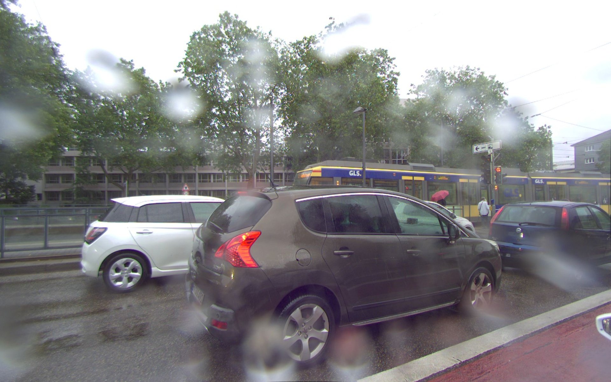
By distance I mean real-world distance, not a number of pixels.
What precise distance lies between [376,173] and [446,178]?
4.93m

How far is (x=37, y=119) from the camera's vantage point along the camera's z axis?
81.8 feet

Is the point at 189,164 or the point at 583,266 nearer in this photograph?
the point at 583,266

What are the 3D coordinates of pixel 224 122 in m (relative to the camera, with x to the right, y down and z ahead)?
(-8.59, -7.04, 32.25)

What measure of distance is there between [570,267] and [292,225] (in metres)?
5.84

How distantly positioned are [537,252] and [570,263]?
0.49 meters

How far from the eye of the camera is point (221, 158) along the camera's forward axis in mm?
37292

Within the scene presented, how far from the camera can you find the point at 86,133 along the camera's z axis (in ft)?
134

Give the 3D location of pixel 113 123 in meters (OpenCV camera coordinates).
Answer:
(-26.45, -9.11, 42.69)

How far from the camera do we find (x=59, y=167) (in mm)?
57829

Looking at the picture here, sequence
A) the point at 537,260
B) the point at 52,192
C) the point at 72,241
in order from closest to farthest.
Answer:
the point at 537,260, the point at 72,241, the point at 52,192

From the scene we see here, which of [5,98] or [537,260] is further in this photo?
[5,98]

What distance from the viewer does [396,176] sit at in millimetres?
16038

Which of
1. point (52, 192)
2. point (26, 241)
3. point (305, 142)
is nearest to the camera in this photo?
point (26, 241)

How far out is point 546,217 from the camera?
5.99 metres

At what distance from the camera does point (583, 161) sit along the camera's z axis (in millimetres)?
74291

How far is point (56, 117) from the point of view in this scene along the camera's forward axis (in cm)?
2780

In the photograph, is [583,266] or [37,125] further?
[37,125]

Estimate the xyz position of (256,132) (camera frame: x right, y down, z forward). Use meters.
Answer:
(-6.00, -6.73, 36.37)

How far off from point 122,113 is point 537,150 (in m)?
79.5

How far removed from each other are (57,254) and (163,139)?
152 feet

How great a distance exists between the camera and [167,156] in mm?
51240

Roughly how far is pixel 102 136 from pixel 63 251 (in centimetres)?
4381
